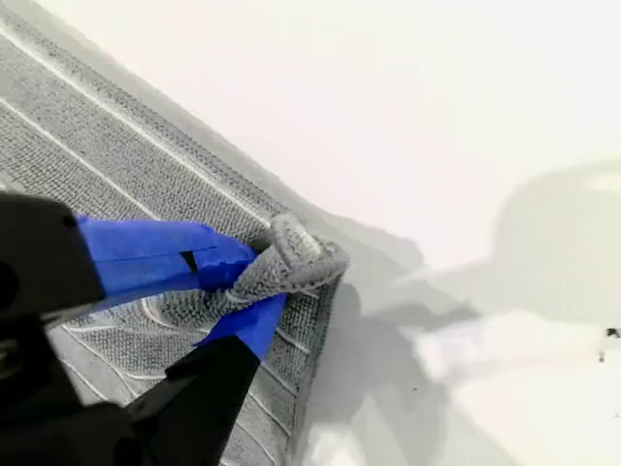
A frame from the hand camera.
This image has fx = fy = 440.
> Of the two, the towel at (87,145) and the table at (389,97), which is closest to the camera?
The table, by the look of it.
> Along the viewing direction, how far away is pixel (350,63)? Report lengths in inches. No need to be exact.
Estimated at 5 in.
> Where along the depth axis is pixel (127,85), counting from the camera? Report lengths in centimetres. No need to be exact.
The depth is 16 cm.
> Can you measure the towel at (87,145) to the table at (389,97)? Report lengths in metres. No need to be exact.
Around 0.11 m, point to point.
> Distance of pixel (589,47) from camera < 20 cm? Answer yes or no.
yes
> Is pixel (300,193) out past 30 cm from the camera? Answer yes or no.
no
